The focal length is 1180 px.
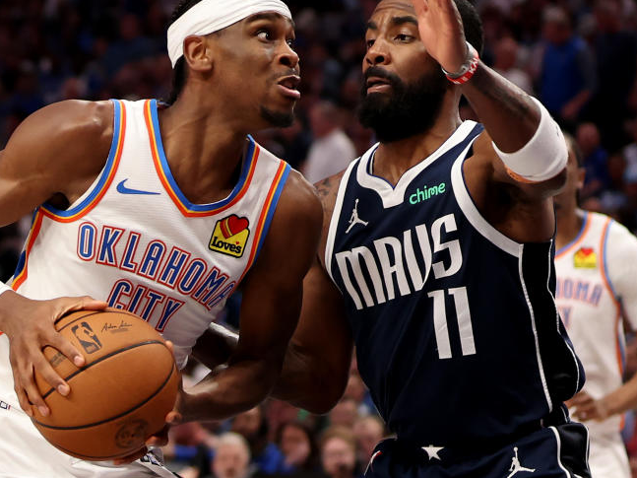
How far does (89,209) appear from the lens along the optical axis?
11.5 ft

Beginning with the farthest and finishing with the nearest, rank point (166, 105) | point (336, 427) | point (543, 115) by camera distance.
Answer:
point (336, 427)
point (166, 105)
point (543, 115)

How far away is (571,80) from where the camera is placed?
1113 centimetres

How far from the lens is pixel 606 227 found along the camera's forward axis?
5849mm

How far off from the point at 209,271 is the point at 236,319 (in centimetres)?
635

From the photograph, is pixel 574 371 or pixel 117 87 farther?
pixel 117 87

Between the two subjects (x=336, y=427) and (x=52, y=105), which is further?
(x=336, y=427)

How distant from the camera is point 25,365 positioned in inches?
121

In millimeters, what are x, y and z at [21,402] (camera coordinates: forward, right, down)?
(3115, -792, 436)

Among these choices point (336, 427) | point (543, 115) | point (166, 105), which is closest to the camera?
point (543, 115)

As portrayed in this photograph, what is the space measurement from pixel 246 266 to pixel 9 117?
35.8ft

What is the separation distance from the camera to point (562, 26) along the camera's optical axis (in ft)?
36.4

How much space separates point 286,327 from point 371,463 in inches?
20.0

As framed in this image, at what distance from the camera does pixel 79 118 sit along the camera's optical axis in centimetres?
352

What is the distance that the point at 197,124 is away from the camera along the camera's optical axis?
369 centimetres

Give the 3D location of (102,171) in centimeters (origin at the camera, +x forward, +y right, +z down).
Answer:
(351, -65, -20)

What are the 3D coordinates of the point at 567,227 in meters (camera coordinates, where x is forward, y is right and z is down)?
(5.86, 1.22, -0.06)

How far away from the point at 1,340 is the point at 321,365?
1099mm

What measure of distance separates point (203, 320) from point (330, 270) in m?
0.45

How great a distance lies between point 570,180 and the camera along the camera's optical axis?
567 centimetres

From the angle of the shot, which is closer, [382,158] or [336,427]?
[382,158]

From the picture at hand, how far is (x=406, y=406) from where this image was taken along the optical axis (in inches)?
142

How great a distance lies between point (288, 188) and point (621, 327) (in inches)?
105
